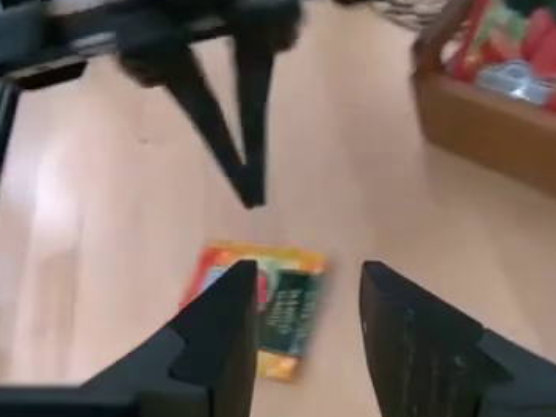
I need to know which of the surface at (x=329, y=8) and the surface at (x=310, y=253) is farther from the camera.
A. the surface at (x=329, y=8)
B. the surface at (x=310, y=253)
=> A. the surface at (x=329, y=8)
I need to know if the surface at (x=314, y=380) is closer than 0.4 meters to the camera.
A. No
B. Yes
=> B. Yes
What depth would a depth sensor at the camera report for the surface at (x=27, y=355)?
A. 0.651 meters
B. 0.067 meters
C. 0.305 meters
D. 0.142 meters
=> C. 0.305 meters
